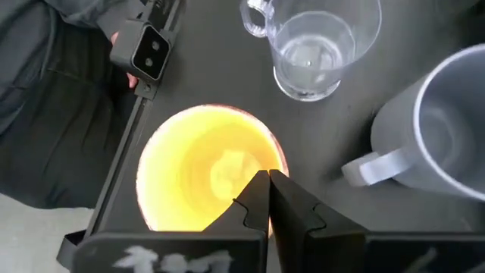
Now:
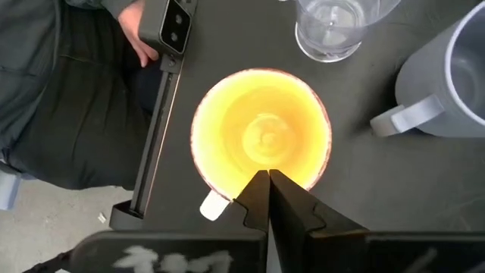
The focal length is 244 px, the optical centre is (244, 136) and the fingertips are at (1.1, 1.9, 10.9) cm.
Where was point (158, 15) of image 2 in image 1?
[132, 40]
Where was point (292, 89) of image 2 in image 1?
[253, 129]
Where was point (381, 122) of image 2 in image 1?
[351, 169]
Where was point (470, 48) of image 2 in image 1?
[445, 100]
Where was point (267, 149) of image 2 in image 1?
[232, 189]
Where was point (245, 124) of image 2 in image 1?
[211, 160]
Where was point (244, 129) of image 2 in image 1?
[210, 165]
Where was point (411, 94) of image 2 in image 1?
[385, 141]
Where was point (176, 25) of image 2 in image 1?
[152, 51]
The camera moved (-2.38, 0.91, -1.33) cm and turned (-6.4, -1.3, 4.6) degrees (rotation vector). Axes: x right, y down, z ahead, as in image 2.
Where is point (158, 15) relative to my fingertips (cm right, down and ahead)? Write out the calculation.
Same point in image 1: (132, 40)
Lens distortion: small
Corrected for the turn = (132, 40) rotated by (6.4, 1.3, -4.6) degrees = (125, 18)
Disparity in x = 125 − 158 = -33 px
Pixels from centre = 125 − 244 = -119 px
Depth = (focal length × move right − pixels from centre × move ahead) / disparity = (244 × (-2.38) − (-119) × (-1.33)) / (-33) = (-580.72 − 158.27) / (-33) = -738.99 / (-33) = 22.4 cm
Right of the camera ≈ -8.0 cm
Down from the camera ≈ -11.3 cm
From the fingertips = (right, down, depth) − fingertips = (-8.0, -11.3, 22.4) − (1.1, 1.9, 10.9) = (-9.1, -13.2, 11.5) cm
Between the fingers? no
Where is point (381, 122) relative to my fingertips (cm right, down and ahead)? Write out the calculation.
Same point in image 1: (351, 169)
Lens distortion: small
Corrected for the turn = (351, 169) rotated by (6.4, 1.3, -4.6) degrees = (358, 133)
Disparity in x = 358 − 381 = -23 px
Pixels from centre = 358 − 244 = 114 px
Depth = (focal length × move right − pixels from centre × move ahead) / disparity = (244 × (-2.38) − 114 × (-1.33)) / (-23) = (-580.72 − (-151.62)) / (-23) = -429.1 / (-23) = 18.7 cm
Right of the camera = (x − centre x) × depth / focal length = (381 − 244) × 18.7 / 244 = 10.5 cm
Down from the camera = (y − centre y) × depth / focal length = (122 − 136) × 18.7 / 244 = -1.1 cm
From the fingertips = (right, down, depth) − fingertips = (10.5, -1.1, 18.7) − (1.1, 1.9, 10.9) = (9.4, -3.0, 7.8) cm
Between the fingers? no
